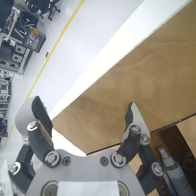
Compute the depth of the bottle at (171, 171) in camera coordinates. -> 219 mm
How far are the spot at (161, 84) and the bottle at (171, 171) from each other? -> 249 mm
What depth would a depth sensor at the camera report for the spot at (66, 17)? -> 1733 mm
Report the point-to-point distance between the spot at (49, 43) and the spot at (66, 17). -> 678 mm
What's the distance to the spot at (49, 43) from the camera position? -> 1987 mm
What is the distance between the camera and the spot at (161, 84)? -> 115 mm
